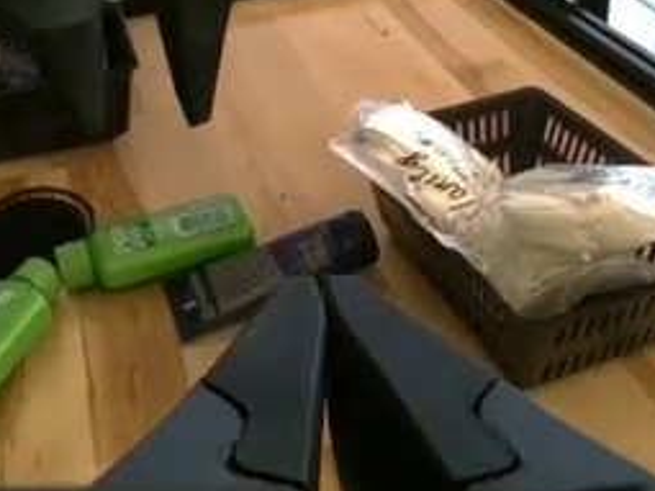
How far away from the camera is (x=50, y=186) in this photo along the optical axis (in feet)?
1.56

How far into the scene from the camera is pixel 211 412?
6.9 centimetres

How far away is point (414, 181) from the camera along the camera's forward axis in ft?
1.17

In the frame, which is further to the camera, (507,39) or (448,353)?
(507,39)

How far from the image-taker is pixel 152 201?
0.47 meters

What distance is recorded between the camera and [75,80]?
0.35 metres

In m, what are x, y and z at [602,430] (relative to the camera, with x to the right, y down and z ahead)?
(0.105, 0.070, 0.339)

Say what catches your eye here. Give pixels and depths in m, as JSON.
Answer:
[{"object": "white crinkly packets", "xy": [543, 214], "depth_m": 0.326}]

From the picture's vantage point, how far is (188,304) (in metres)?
0.40

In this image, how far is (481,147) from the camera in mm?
449

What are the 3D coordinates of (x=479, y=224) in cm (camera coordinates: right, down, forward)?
(6.0, -0.9, 34.4)

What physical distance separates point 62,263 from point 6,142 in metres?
0.14

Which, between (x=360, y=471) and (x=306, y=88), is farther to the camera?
(x=306, y=88)

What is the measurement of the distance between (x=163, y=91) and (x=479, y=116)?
0.24m

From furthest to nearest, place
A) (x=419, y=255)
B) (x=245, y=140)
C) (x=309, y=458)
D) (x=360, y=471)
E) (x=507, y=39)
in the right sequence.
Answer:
(x=507, y=39), (x=245, y=140), (x=419, y=255), (x=360, y=471), (x=309, y=458)

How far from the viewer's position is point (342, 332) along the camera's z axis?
0.294ft

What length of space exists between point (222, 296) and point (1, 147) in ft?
0.67

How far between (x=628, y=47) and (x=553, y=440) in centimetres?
55.9
